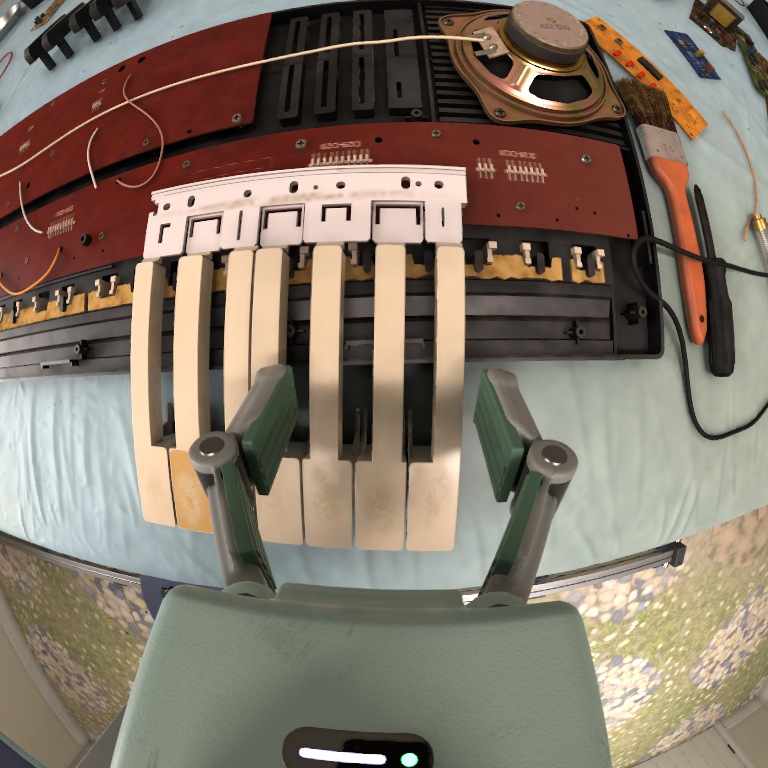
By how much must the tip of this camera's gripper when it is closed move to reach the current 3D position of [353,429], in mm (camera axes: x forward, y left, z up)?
(62, 17, -16)

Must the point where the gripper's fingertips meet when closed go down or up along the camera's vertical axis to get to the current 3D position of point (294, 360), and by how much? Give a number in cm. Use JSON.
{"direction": "up", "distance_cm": 2.0}

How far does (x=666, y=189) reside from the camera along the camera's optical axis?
0.575ft

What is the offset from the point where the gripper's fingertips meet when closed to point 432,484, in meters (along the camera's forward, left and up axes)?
(0.023, -0.021, -0.035)

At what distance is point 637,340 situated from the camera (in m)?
0.185

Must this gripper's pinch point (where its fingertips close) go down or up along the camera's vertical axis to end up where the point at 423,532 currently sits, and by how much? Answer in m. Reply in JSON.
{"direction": "down", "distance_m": 0.059}

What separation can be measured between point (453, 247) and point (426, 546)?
0.135m

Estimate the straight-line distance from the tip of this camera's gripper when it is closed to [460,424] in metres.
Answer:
0.040

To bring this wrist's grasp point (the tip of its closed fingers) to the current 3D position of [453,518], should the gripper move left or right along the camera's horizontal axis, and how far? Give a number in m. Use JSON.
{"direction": "right", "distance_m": 0.031}

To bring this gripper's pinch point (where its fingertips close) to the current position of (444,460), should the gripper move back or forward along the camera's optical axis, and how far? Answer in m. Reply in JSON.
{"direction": "forward", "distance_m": 0.023}

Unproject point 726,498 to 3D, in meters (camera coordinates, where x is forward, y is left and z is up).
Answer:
(0.192, -0.260, -0.087)

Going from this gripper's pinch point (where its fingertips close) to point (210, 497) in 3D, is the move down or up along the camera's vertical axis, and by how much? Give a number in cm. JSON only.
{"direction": "down", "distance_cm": 2.3}

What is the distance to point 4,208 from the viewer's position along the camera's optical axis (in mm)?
175

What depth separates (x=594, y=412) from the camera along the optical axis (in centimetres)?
19.2

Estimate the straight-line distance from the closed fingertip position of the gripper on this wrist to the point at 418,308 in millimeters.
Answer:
67

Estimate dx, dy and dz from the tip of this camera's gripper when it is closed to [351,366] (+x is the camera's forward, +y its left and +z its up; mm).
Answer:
(59, 17, 18)

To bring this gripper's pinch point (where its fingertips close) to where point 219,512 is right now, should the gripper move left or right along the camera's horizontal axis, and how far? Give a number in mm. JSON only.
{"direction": "left", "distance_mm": 43}

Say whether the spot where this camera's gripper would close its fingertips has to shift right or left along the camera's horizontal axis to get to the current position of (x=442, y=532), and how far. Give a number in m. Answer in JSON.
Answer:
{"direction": "right", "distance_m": 0.026}
